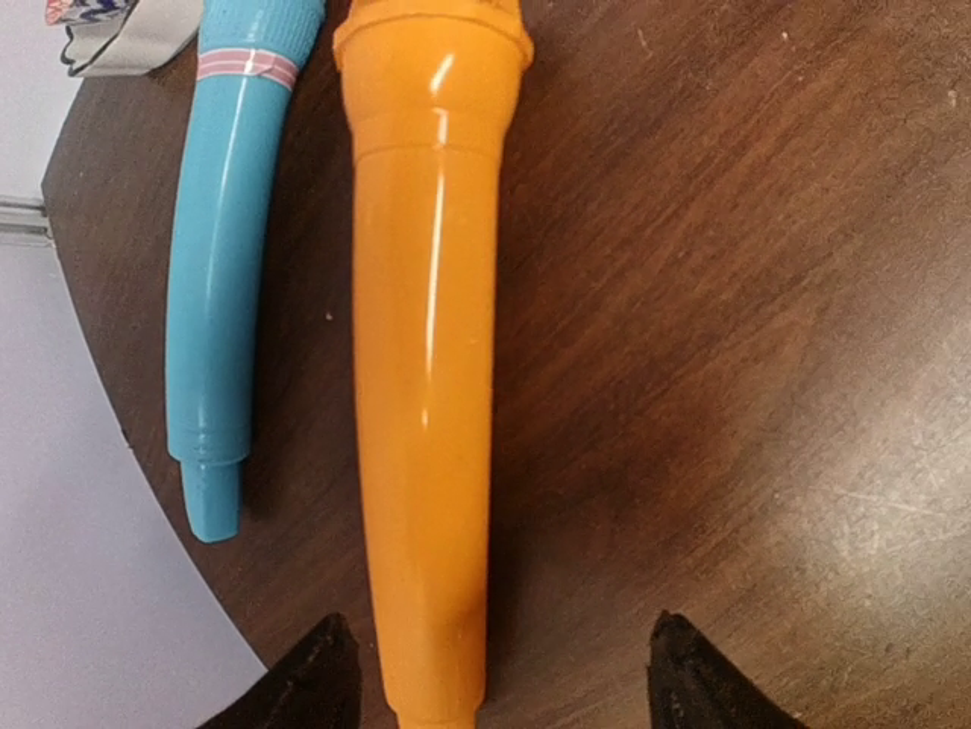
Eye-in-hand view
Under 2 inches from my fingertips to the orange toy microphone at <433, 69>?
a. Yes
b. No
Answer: b.
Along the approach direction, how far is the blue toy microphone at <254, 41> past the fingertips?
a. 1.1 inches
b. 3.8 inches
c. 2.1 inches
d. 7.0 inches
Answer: b.
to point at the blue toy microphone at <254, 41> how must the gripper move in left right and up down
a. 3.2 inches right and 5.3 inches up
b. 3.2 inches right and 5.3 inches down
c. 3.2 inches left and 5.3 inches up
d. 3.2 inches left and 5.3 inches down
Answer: c.
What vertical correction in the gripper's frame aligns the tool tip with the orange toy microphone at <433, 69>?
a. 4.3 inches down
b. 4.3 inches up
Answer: b.
